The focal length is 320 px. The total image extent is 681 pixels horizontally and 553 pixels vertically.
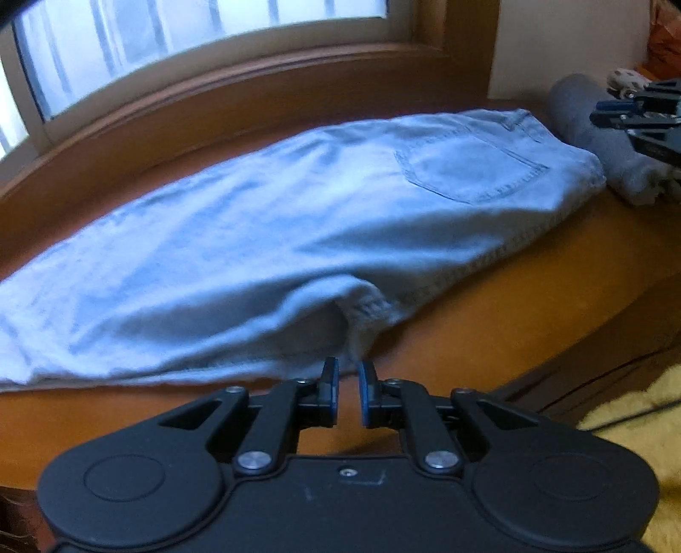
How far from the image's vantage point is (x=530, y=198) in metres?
0.25

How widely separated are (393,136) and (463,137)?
0.264 feet

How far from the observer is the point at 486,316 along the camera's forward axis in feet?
0.71

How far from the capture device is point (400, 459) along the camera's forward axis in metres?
0.06

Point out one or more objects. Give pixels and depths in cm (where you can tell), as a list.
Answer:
- wooden sill (510, 297): 22.6 cm
- yellow rug (629, 425)
- rolled grey garment (587, 111): 33.0 cm

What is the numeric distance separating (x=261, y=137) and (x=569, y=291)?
1.383ft

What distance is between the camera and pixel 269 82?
1.239 ft

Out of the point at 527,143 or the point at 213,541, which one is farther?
the point at 527,143

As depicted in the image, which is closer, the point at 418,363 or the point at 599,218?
the point at 418,363

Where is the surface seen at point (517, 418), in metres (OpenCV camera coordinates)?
(0.047, 0.036, 0.075)

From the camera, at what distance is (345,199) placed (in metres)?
0.26

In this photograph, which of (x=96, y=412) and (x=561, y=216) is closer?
(x=96, y=412)

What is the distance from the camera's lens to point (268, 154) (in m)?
0.32

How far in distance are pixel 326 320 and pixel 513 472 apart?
160mm

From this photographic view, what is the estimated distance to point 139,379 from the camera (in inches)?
7.70

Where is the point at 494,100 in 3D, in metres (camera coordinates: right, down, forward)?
(0.279, -0.362, 0.485)

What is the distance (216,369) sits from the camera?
0.652 ft

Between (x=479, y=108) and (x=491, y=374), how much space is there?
0.47m
